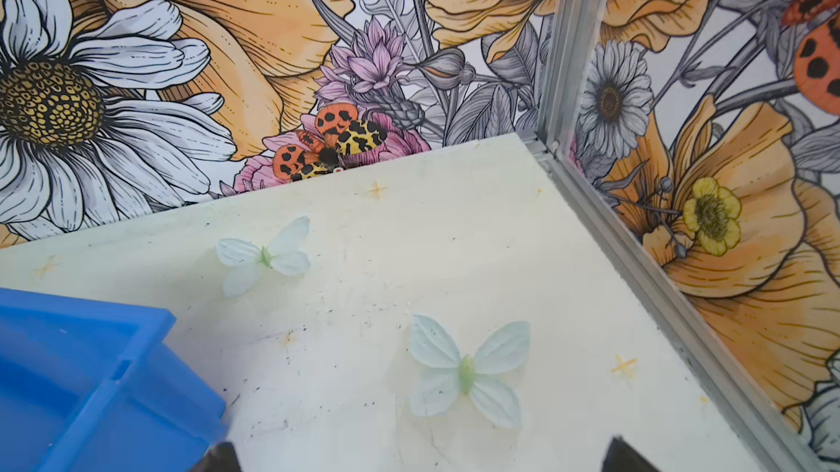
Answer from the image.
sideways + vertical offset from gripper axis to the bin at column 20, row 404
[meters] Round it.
It's 0.28 meters left and 0.12 meters down in the gripper's frame.

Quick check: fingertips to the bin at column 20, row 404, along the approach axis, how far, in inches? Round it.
Approximately 5 inches.

